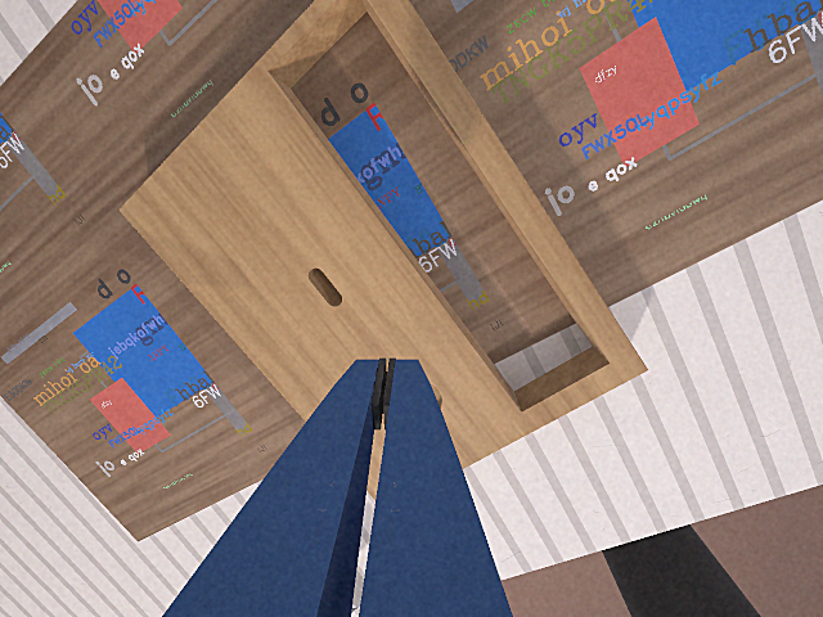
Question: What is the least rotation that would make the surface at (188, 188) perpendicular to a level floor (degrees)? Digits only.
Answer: 90

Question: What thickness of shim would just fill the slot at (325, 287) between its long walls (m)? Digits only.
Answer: 0.007

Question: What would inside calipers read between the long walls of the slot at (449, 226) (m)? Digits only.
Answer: 0.043

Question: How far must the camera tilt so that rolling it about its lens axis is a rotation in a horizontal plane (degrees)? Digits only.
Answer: 17

